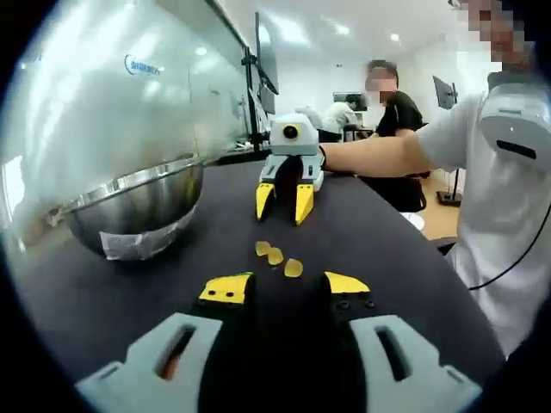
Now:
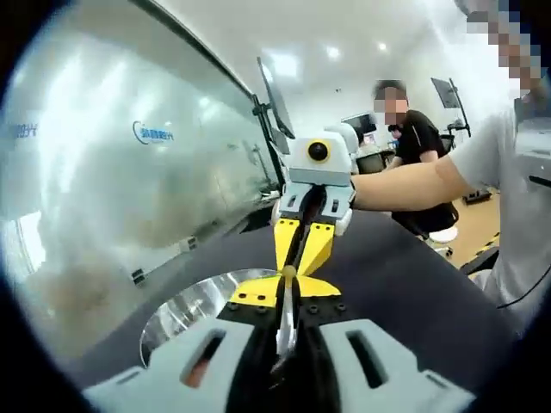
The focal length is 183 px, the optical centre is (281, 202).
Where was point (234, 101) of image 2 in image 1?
[230, 55]
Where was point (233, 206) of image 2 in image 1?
[208, 151]
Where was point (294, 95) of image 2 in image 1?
[294, 60]
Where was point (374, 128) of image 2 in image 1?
[364, 109]
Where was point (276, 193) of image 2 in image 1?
[251, 145]
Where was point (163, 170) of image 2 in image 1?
[144, 101]
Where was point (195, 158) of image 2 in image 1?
[177, 97]
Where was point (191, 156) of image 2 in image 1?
[174, 94]
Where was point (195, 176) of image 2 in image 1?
[173, 113]
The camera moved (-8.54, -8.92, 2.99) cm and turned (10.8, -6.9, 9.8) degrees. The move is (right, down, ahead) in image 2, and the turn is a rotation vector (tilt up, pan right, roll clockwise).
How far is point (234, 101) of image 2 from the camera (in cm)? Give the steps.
Same point in image 1: (230, 55)
Lens distortion: too large to triangulate
Depth ≈ 170.9 cm
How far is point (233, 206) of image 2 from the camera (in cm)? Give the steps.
Same point in image 1: (208, 151)
Lens distortion: too large to triangulate
Depth ≈ 125.0 cm
